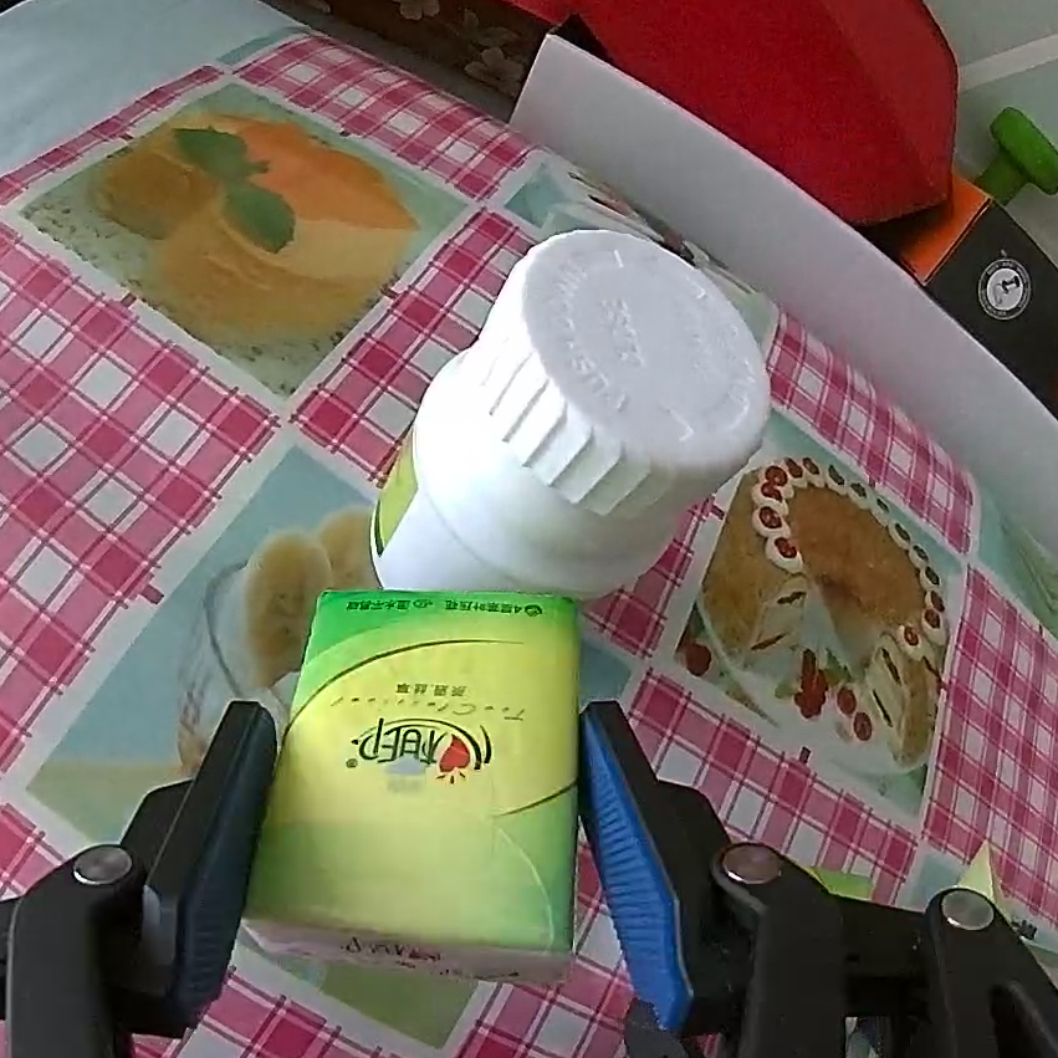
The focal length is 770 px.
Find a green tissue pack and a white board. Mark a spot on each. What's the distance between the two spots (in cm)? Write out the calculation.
Green tissue pack: at (423, 802), depth ≈ 10.1 cm
White board: at (679, 168), depth ≈ 31.8 cm
Difference in the image plane ≈ 24.2 cm
Depth difference = 31.8 - 10.1 = 21.7 cm
Total distance = sqrt(difference in the image plane^2 + depth difference^2) = sqrt(24.2^2 + 21.7^2) = 32.5 cm
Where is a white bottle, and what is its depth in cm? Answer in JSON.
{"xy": [609, 393], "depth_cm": 11.1}
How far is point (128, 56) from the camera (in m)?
0.262
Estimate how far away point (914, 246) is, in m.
0.294
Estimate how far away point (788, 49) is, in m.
0.258
